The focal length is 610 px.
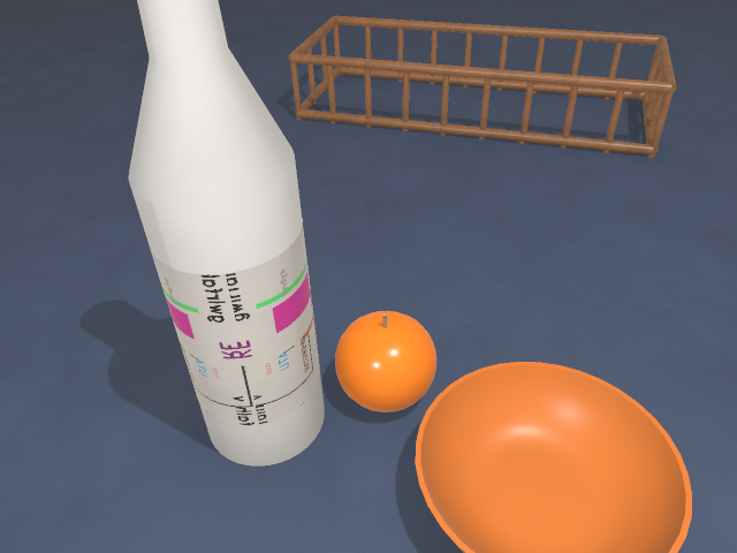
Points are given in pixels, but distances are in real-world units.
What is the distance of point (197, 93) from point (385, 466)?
0.239 meters

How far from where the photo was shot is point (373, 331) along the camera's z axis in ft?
1.226

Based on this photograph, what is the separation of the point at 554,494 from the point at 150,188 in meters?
0.270

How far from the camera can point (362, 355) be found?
367mm

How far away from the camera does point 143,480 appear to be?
1.199 feet

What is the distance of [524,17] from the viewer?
1.048m

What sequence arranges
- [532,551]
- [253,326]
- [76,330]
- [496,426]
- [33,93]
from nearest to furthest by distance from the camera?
[253,326], [532,551], [496,426], [76,330], [33,93]

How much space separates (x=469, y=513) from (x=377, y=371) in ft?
0.306

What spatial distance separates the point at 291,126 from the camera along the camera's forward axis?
741mm

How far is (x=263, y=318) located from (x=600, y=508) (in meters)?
0.214

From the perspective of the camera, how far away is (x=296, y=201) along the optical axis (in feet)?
0.954

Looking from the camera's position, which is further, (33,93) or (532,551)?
(33,93)

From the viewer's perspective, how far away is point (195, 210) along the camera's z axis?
0.837 feet

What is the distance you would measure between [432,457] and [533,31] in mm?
596

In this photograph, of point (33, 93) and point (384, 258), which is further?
point (33, 93)

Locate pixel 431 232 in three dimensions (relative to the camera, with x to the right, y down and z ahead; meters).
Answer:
(0.058, -0.041, 0.558)

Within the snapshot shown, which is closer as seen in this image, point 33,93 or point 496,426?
point 496,426

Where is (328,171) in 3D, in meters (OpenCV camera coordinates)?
(-0.043, -0.113, 0.652)

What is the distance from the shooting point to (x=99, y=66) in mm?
925

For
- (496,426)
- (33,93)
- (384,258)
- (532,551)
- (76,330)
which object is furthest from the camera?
(33,93)

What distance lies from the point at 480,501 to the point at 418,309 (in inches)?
6.66

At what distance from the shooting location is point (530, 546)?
0.323 m

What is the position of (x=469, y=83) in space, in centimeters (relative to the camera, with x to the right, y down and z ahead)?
(13.4, -25.7, 81.3)
